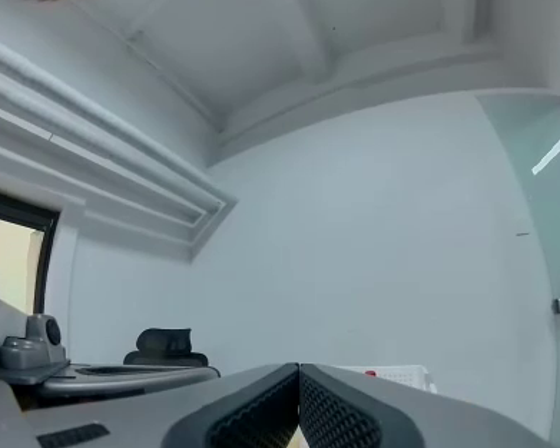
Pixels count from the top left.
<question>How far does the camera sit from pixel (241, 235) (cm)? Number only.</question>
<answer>158.4</answer>
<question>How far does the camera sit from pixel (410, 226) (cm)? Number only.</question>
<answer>107.8</answer>
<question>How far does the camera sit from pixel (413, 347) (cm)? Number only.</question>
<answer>86.8</answer>
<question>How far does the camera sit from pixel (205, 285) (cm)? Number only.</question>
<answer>159.1</answer>
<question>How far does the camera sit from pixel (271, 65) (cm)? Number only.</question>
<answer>190.7</answer>
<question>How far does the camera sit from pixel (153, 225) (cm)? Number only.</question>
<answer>152.7</answer>
